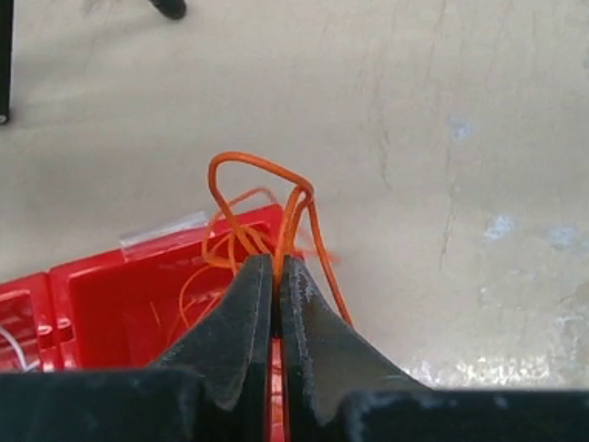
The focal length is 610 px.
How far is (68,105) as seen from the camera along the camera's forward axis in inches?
16.45

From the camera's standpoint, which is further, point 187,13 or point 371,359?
point 187,13

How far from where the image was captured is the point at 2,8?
1.087ft

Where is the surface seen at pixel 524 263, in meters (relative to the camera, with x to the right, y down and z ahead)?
(0.137, 0.025, 0.366)

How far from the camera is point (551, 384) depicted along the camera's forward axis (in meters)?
0.034

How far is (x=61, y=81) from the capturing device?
1.394 ft

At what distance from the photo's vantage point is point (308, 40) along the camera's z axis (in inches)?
16.69

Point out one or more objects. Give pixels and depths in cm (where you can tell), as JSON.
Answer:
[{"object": "orange cable", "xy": [263, 181]}, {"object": "orange bin", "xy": [133, 299], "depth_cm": 33.4}]

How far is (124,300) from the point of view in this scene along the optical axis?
32.9 cm

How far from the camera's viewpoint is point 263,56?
0.422 meters

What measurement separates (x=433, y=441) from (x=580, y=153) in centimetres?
39.8

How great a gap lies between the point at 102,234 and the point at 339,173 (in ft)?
0.512

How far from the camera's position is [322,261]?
0.368 meters

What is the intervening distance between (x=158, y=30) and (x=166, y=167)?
11.0 centimetres

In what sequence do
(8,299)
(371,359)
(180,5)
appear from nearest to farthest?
1. (371,359)
2. (8,299)
3. (180,5)

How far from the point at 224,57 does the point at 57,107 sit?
12.2cm

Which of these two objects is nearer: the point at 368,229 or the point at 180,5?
the point at 368,229

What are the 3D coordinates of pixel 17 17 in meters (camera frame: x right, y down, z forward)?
(-0.208, -0.153, 0.445)
